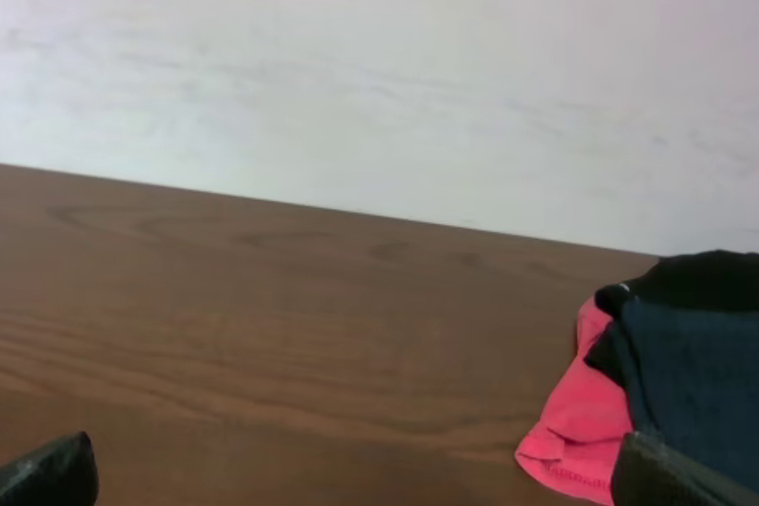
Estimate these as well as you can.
distance from fingertips to the garment at (x=568, y=453)?
A: 0.269 m B: 0.582 m
=> A
